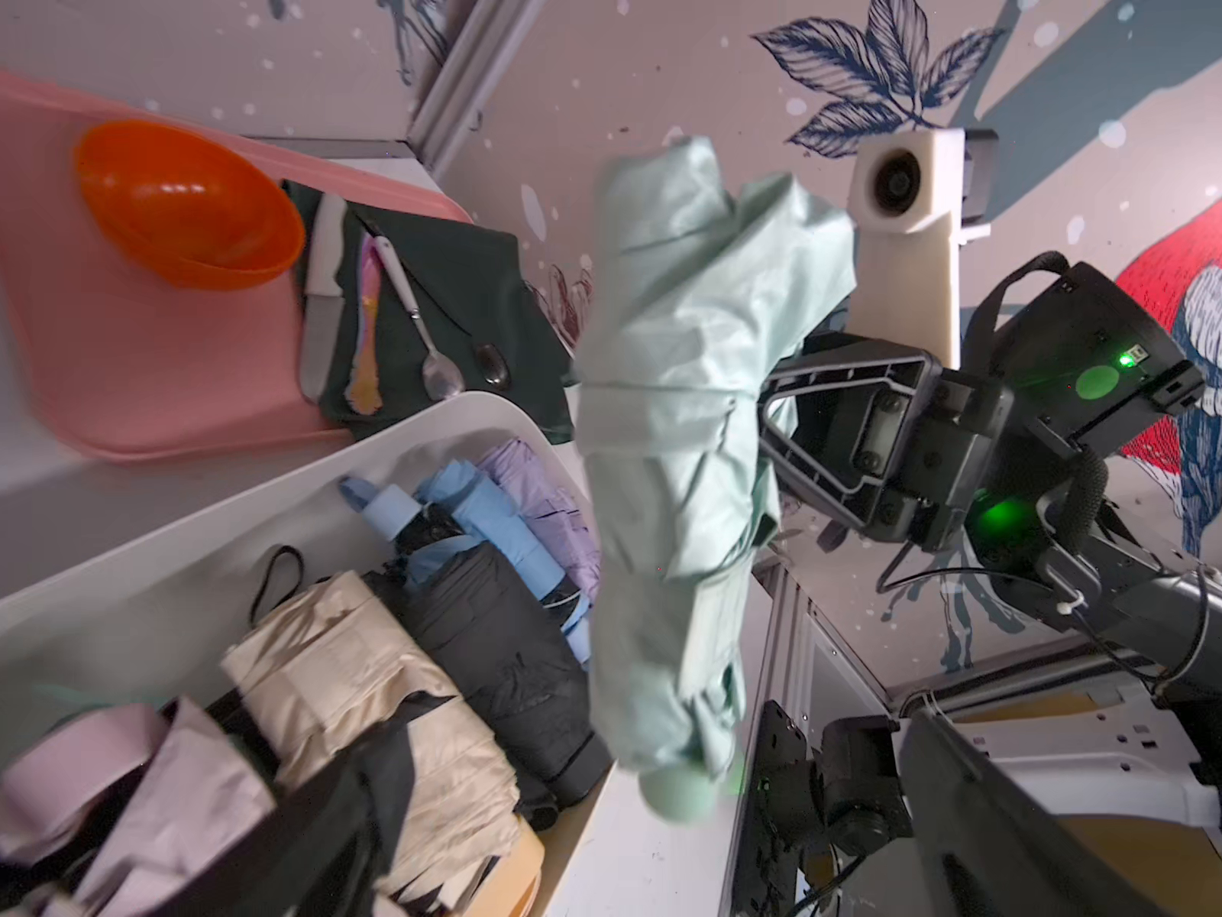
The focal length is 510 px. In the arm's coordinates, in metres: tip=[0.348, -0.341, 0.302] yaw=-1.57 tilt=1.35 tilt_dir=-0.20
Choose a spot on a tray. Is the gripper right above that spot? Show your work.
Tray: at (134, 358)
Spot straight below the gripper: (243, 906)
Offset right in the image: about -0.183 m
Offset up in the image: about 0.227 m
Image right, in the arm's axes = (cos(yaw), sin(yaw)) = (cos(-1.57), sin(-1.57)) = (0.001, -1.000)
Image up, in the arm's axes = (-sin(yaw), cos(yaw)) = (1.000, 0.001)
Move = offset right * image right + offset up * image up = -0.183 * (0.001, -1.000) + 0.227 * (1.000, 0.001) = (0.227, 0.183) m
New position = tip + move = (0.348, -0.341) + (0.227, 0.183) = (0.575, -0.158) m
Length of the move = sqrt(0.227^2 + 0.183^2) = 0.292 m
Lined up (within 0.02 m)? 0.292 >= 0.02, so no
